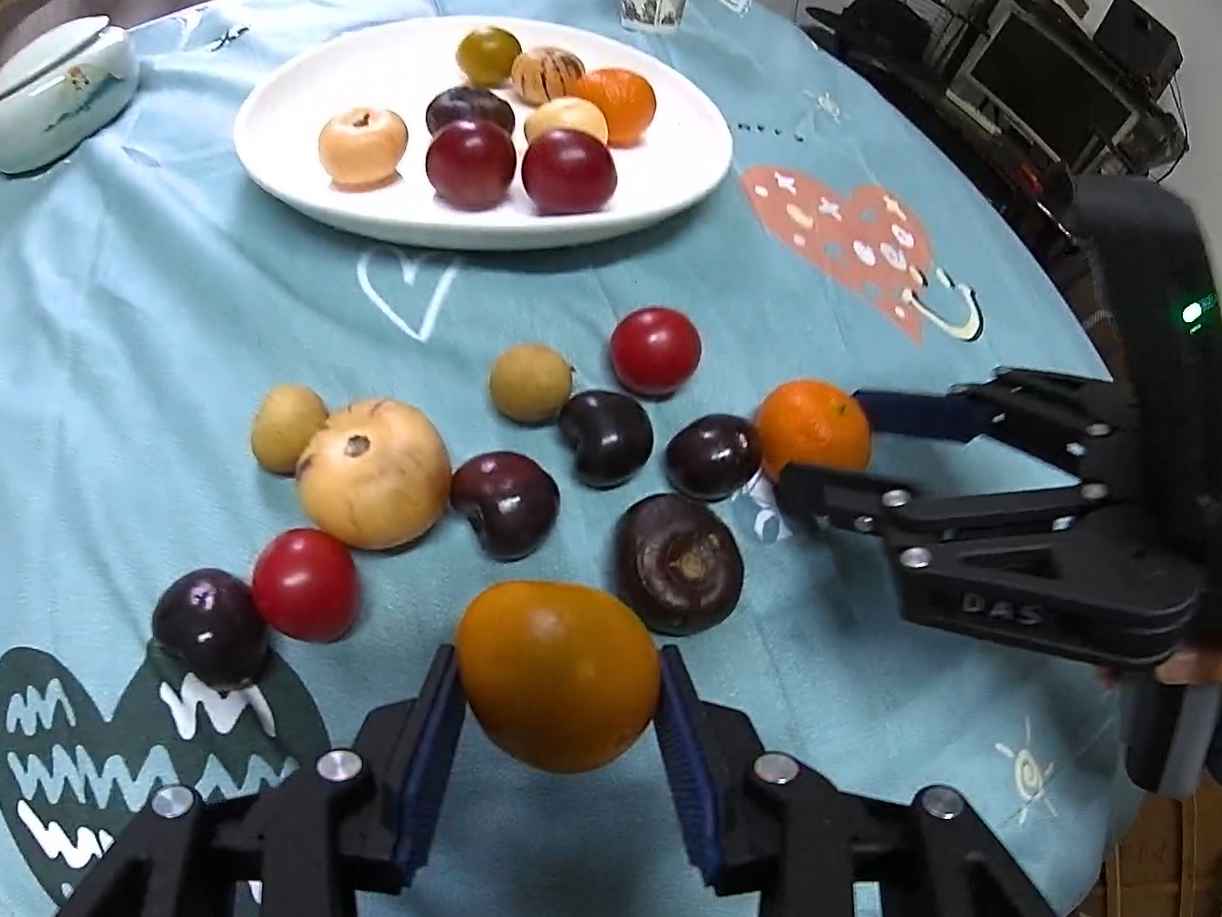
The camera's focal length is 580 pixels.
- the orange-yellow fruit at (557, 674) width across (metres): 0.04
- farther item, the large tan fruit at (373, 472) vs the teal tablecloth at (135, 313): teal tablecloth
- the orange-yellow fruit at (557, 674) depth (from camera) (metres): 0.10
- line length the teal tablecloth at (135, 313) to the dark wrinkled fruit at (679, 563) (metres): 0.23
